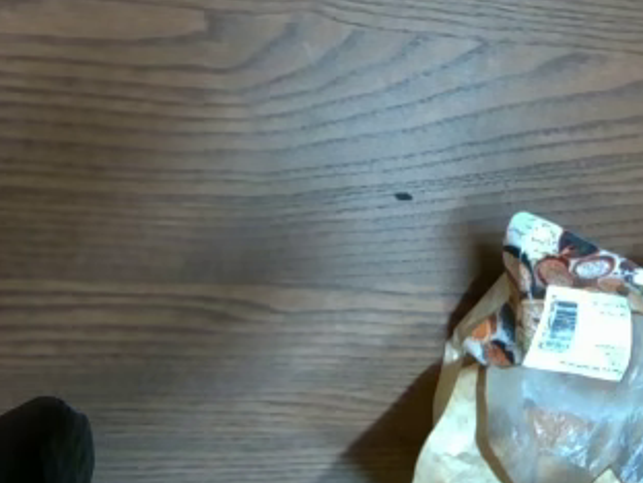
Query: How far is the point at 365,434 from where the picture was taken?
Result: The point at 365,434 sits about 33.4cm away.
Query: Check whether the distance from the camera to the point at 130,217 is below 70cm. Write 1 for yes and 0 for no.
Result: 1
Query: Say how far the point at 283,184 is from the point at 73,259.
Result: ~9.7cm
Query: What's the camera's distance to the point at 594,238?
Result: Estimated at 33.4cm.
Query: What's the straight distance from the point at 594,238 over to the point at 491,314?
Result: Looks like 7.9cm.
